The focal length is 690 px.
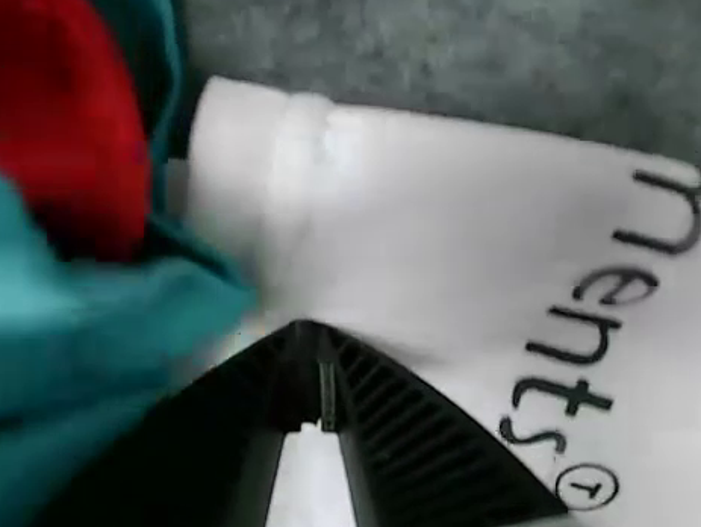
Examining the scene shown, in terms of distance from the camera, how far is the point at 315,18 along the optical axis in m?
0.107

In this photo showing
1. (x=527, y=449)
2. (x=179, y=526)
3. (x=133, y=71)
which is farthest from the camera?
(x=527, y=449)

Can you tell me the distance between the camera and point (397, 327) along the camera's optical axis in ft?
0.407

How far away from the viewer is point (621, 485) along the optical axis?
0.135 meters

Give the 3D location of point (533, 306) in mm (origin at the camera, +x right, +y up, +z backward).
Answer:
(32, -8, -122)

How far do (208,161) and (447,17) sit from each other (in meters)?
0.045

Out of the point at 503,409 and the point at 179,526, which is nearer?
the point at 179,526

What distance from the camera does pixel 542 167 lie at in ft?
0.370

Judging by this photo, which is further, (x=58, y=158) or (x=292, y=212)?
(x=292, y=212)

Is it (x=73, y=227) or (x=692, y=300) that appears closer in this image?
(x=73, y=227)

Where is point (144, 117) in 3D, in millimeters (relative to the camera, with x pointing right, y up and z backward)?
(-33, 23, -109)

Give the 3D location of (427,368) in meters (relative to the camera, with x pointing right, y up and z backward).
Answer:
(0.014, -0.019, -0.127)

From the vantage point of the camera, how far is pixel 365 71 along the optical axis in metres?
0.110

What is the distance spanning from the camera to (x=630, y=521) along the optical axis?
0.137 metres

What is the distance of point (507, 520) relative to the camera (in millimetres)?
83

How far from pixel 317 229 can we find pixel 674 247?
61 millimetres

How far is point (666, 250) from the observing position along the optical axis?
0.118 metres

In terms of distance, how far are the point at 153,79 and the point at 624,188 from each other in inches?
3.09

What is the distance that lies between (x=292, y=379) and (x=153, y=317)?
2.7 cm

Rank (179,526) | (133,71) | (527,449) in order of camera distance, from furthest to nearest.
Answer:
(527,449)
(133,71)
(179,526)

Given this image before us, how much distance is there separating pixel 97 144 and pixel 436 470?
62mm

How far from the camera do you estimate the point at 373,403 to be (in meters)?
0.107

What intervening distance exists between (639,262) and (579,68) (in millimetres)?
35
